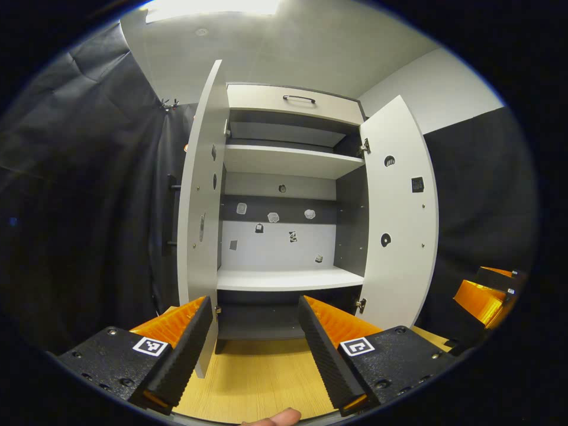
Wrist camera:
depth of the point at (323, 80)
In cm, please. About 141 centimetres.
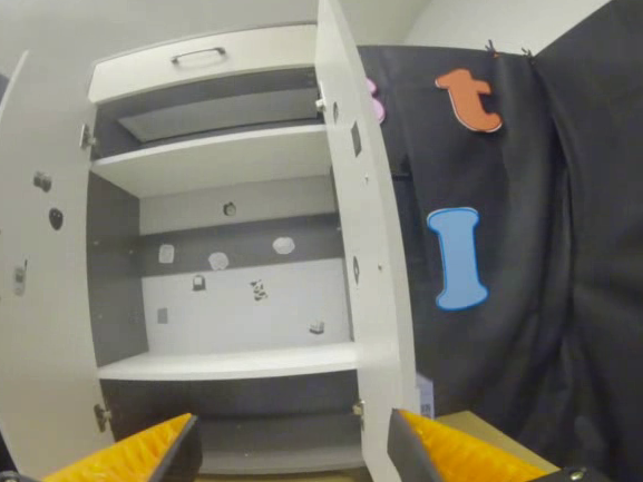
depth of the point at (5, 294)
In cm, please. About 32 centimetres.
